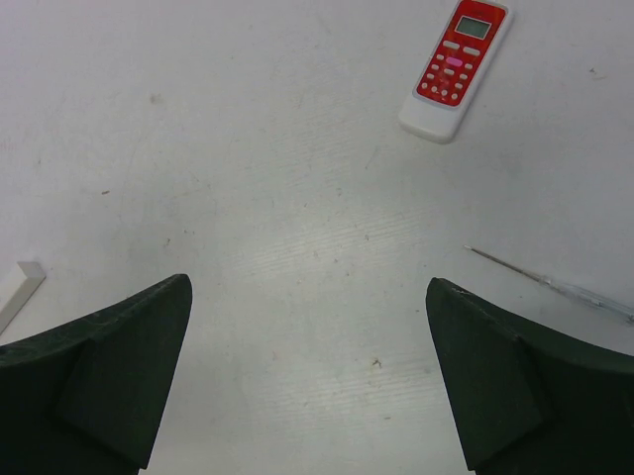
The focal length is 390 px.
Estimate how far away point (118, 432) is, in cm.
9.4
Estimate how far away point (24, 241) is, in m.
0.509
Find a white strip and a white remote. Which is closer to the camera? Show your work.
White strip: pixel (25, 277), depth ≈ 47.1 cm
White remote: pixel (437, 104), depth ≈ 35.4 cm
Depths: 35.4 < 47.1
Answer: white remote
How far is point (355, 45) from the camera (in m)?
0.392
